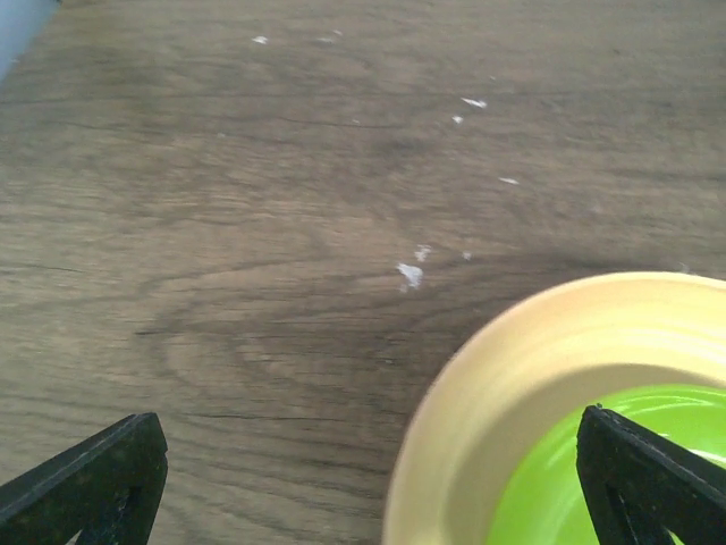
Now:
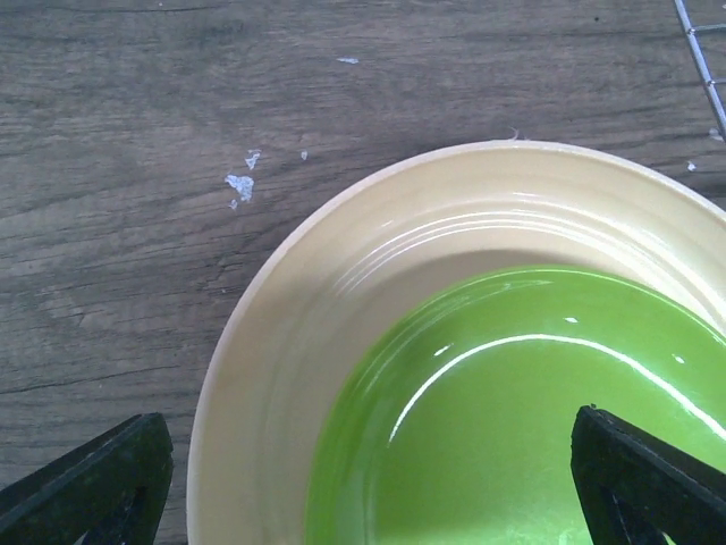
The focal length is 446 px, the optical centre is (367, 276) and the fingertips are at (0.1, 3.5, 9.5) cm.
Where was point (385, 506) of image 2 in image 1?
out of view
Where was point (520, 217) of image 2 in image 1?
[673, 339]
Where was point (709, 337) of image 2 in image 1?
out of view
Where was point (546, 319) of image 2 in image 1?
[704, 438]
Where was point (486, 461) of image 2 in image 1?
out of view
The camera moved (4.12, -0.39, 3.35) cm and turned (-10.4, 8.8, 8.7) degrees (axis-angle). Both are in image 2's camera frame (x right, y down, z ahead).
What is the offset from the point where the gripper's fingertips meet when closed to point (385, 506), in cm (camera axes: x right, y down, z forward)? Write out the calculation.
Same point in image 1: out of view, so can't triangulate
Depth ≈ 14.8 cm
Right of the camera = (x - centre x) * depth / focal length = (385 - 367) * 14.8 / 446 = 0.6 cm
Down from the camera = (y - centre y) * depth / focal length = (506 - 276) * 14.8 / 446 = 7.6 cm
From the fingertips = (right, down, depth) - fingertips = (0.6, 7.6, 14.8) - (0.1, 3.5, 9.5) = (0.5, 4.1, 5.3) cm
Is that point where the fingertips would close? no
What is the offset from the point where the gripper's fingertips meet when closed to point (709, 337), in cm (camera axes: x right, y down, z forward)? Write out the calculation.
Same point in image 1: out of view, so can't triangulate
Depth ≈ 14.8 cm
Right of the camera ≈ 11.5 cm
Down from the camera ≈ 2.1 cm
From the fingertips = (right, down, depth) - fingertips = (11.5, 2.1, 14.8) - (0.1, 3.5, 9.5) = (11.4, -1.4, 5.3) cm
Is that point where the fingertips would close? no
